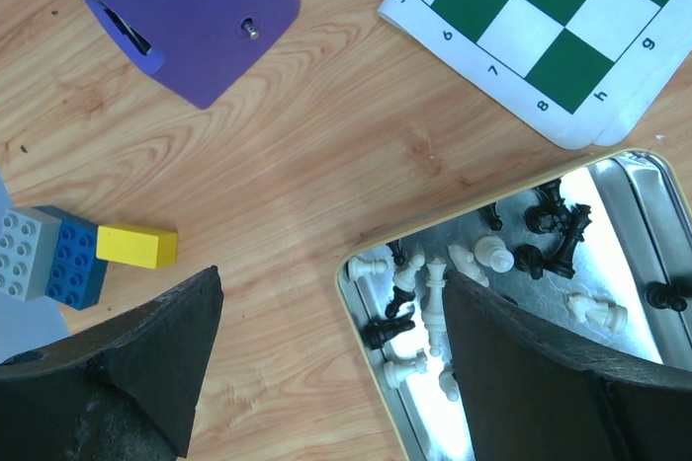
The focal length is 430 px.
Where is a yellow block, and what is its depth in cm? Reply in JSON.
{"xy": [131, 244], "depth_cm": 30.5}
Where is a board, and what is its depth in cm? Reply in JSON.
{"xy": [570, 51], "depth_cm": 25.9}
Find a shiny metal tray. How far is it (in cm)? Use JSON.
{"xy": [641, 248], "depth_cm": 26.0}
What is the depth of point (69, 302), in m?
0.327
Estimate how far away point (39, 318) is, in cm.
35.0
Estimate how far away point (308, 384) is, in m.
0.316
